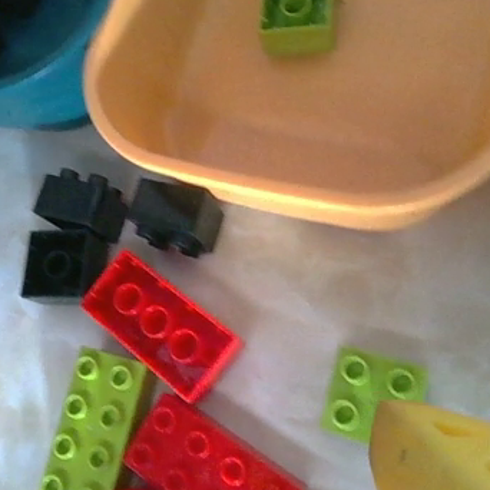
What horizontal direction, left or right, takes the orange-yellow tub at (363, 135) to the red lego at (212, 476) in this picture?

left

Does a forward translation of 7 centimeters carry the gripper's fingertips past the point level with the lime brick at (108, 400)?

no

With the gripper camera fixed, should the green brick at (368, 378) be shifted right or left to centre it horizontally?

left

Along the horizontal axis, is the gripper to the left of the lime brick at (108, 400)?

no

As seen in this image, should the gripper go down or up to line up with the red lego at (212, 476)?

down

For the red lego at (212, 476) to reach the orange-yellow tub at (363, 135), which vertical direction in the image does it need to move?

up

Within the camera frame, is the green brick at (368, 378) situated up or down from the orange-yellow tub at (363, 135)?

down

